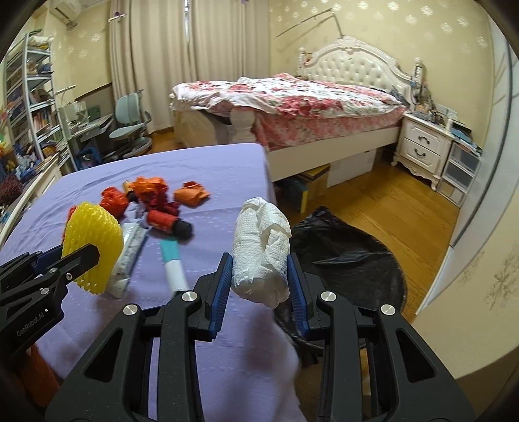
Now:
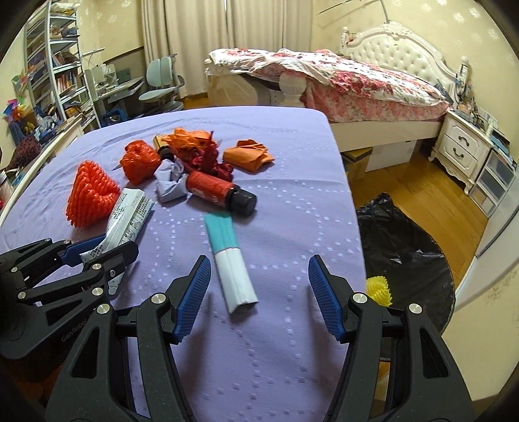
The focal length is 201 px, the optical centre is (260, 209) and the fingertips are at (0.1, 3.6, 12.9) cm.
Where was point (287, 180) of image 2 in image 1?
[218, 210]
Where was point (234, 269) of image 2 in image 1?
[175, 273]
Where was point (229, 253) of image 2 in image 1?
[173, 263]
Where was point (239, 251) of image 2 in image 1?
[180, 261]
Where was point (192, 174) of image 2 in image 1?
[150, 212]
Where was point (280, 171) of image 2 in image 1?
[214, 203]
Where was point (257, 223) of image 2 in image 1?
[193, 243]
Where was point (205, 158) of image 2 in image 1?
[158, 199]
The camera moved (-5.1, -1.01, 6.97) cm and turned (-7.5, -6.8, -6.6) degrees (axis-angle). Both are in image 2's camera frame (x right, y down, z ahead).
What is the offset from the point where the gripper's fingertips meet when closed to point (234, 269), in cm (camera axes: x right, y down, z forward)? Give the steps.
Match in image 1: (175, 273)
Lens distortion: too large to triangulate
Depth ≈ 12.6 cm
Right of the camera ≈ -1.7 cm
Down from the camera ≈ 3.9 cm
From the fingertips = (right, down, depth) − fingertips = (-1.7, 3.9, 12.6) − (0.1, 3.6, 12.9) = (-1.8, 0.3, -0.3) cm
If I closed now, would that point be between the fingertips? yes
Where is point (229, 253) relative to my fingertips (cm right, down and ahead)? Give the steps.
Match in image 1: (173, 263)
Lens distortion: too large to triangulate
Depth ≈ 13.6 cm
Right of the camera = (x − centre x) × depth ÷ focal length = (229 − 260) × 13.6 ÷ 201 = -2.1 cm
Down from the camera = (y − centre y) × depth ÷ focal length = (253 − 209) × 13.6 ÷ 201 = 3.0 cm
From the fingertips = (right, down, depth) − fingertips = (-2.1, 3.0, 13.6) − (0.1, 3.6, 12.9) = (-2.2, -0.6, 0.7) cm
If I closed now, would that point be between the fingertips? maybe
